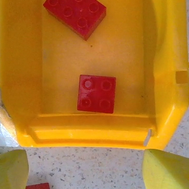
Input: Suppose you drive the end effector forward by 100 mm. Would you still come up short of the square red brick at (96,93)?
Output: No
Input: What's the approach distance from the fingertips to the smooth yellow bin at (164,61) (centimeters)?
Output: About 5.0 cm
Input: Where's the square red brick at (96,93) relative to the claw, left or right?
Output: Right
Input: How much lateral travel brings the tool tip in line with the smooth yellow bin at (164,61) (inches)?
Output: Right: 1.9 in
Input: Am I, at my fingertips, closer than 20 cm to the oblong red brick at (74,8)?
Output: Yes
